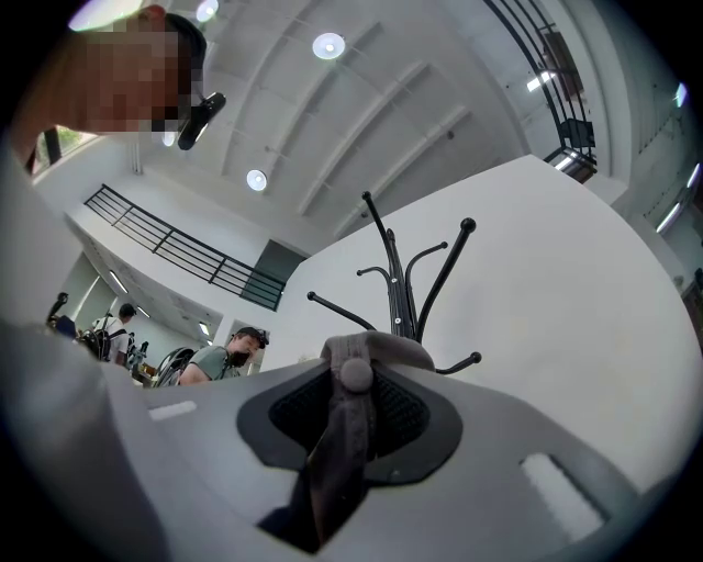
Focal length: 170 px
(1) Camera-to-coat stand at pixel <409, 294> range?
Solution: approximately 0.33 m
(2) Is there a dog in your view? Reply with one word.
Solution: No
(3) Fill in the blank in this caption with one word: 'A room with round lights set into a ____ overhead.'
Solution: ceiling
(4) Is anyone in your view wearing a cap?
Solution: Yes, a man at lower left.
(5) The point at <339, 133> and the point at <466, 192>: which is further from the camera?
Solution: the point at <339, 133>
